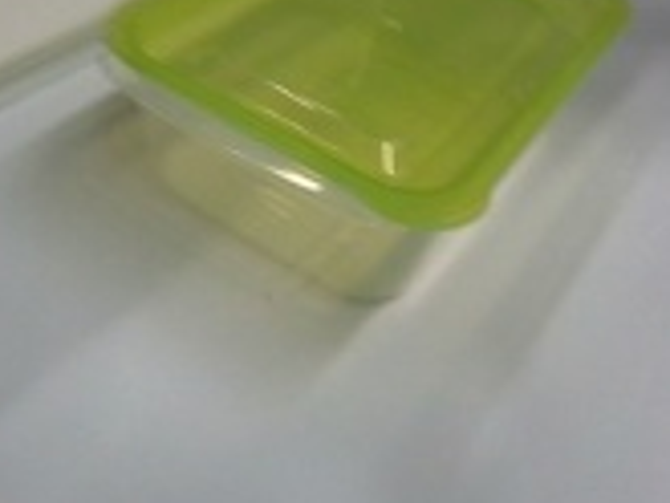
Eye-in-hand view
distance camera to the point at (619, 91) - 33.7 cm
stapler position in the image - no stapler in this image
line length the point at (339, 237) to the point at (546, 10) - 11.0 cm
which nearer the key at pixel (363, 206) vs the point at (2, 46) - not in the image
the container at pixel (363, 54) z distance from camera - 32.3 cm
